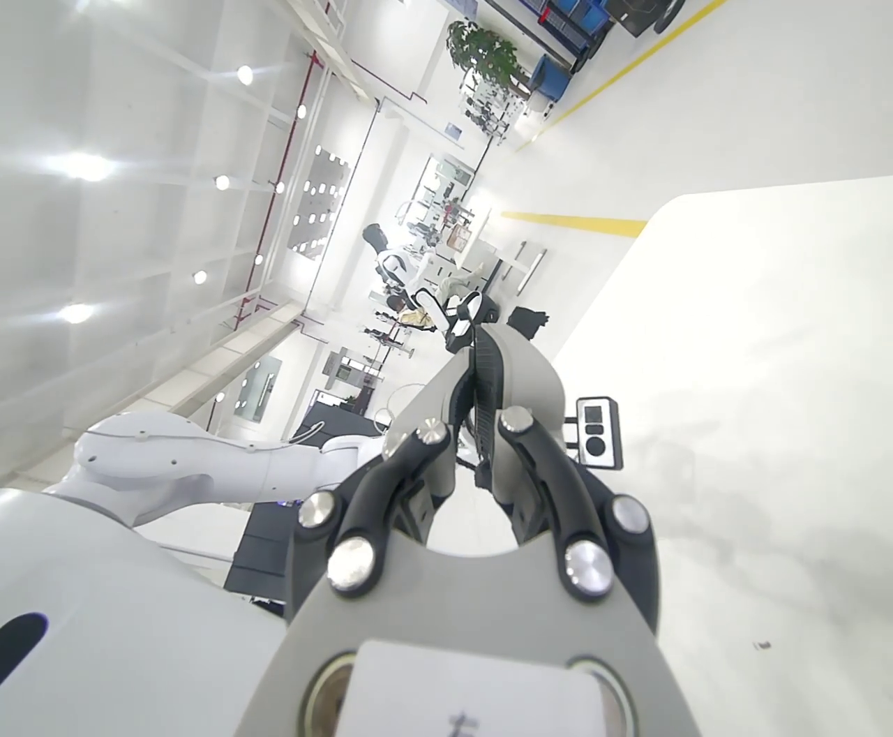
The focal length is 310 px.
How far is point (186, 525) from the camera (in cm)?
410.9
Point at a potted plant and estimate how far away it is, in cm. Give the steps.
Position in the image: (478, 49)
Endpoints: (447, 36), (525, 74)
Span in pixels = sqrt((525 - 447)^2 + (74 - 36)^2) = 87 px
Actual span ≈ 129.1 cm
Distance = focal length * actual span / span in pixels = 310 * 129.1 / 87 = 460.0 cm
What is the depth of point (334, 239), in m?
6.805
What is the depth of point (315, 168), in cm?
652.5
